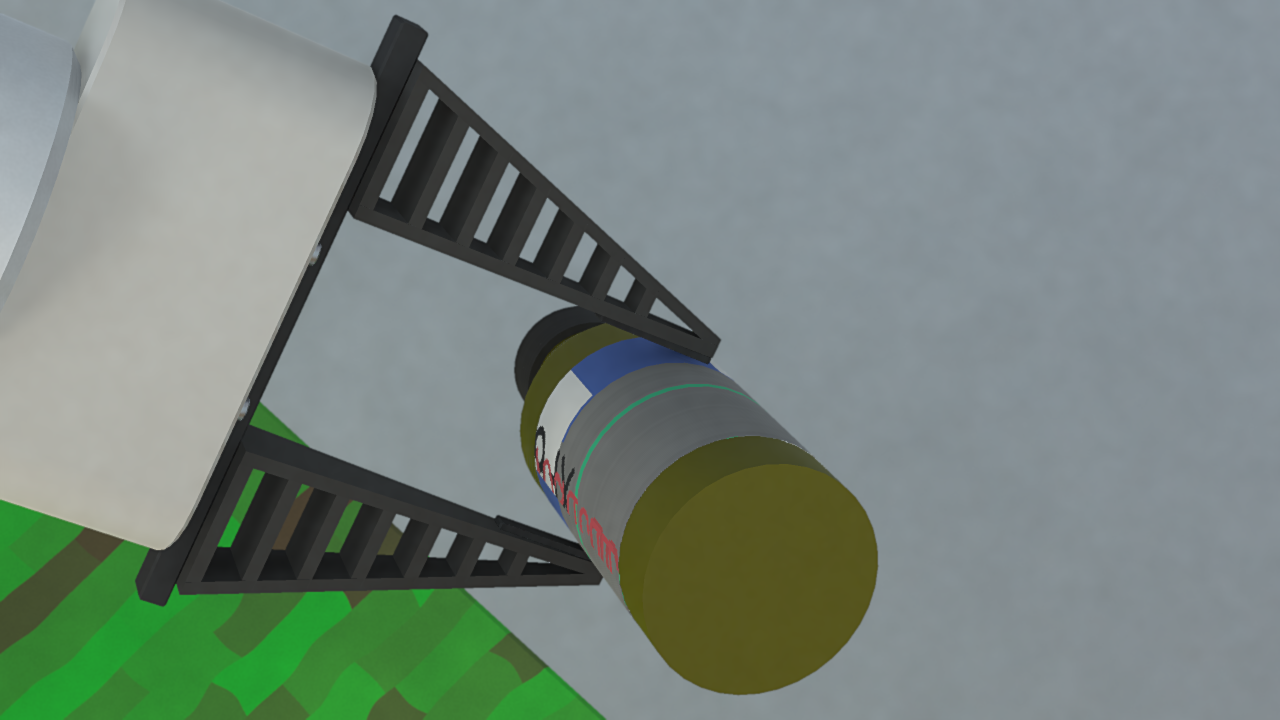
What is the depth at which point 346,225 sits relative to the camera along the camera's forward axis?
5.564 ft

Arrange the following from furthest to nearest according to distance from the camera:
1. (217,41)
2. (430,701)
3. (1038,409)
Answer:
(1038,409), (430,701), (217,41)

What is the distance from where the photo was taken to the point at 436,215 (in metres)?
1.70

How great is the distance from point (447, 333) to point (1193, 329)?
566mm

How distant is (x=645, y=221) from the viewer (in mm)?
1695

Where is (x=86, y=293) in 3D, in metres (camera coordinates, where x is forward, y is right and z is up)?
(0.407, -0.103, 0.012)

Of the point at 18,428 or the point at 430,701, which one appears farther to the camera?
the point at 430,701

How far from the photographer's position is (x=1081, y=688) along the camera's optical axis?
5.102 feet

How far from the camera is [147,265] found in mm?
408

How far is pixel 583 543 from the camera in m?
0.45

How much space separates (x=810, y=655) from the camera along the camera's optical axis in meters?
0.42

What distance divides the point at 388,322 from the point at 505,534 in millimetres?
1214

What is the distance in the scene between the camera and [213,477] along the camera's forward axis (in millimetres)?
439

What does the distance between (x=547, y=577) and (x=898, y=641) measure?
1128 millimetres

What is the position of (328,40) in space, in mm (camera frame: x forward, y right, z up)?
(1758, -250, 257)

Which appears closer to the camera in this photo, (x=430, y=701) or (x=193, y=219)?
(x=193, y=219)

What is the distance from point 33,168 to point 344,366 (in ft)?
4.18
